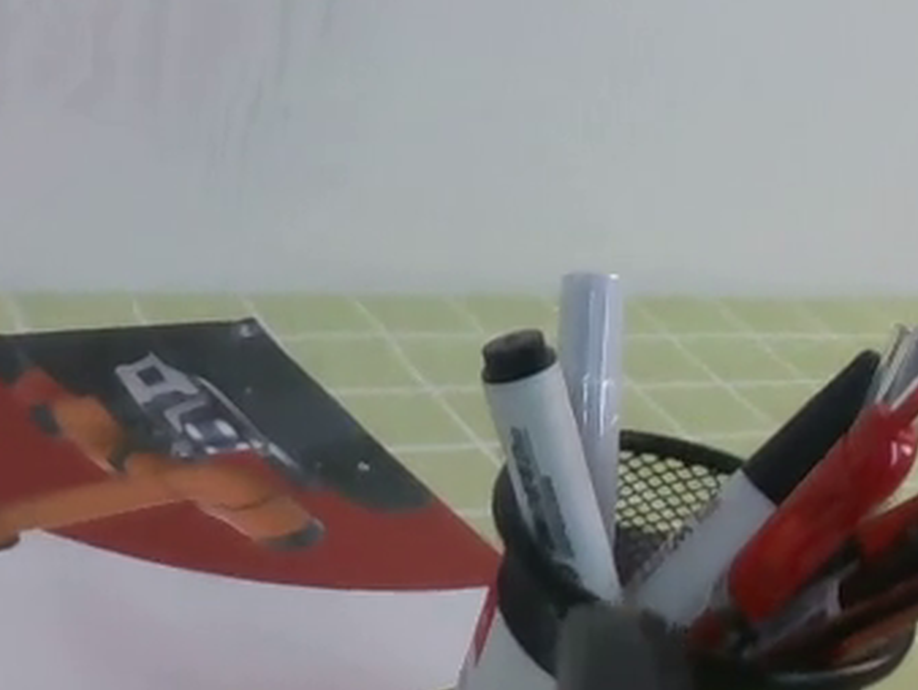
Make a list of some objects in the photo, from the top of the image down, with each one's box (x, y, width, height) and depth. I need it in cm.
1. white marker: [557, 272, 68, 269], 35.8 cm
2. white marker: [481, 329, 141, 271], 31.9 cm
3. white marker: [630, 350, 250, 278], 32.0 cm

